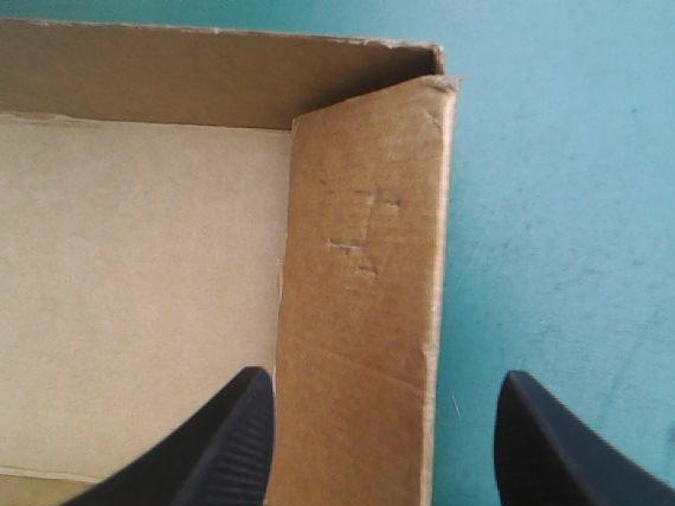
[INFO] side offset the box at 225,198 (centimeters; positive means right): -7.1
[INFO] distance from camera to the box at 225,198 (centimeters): 26.5
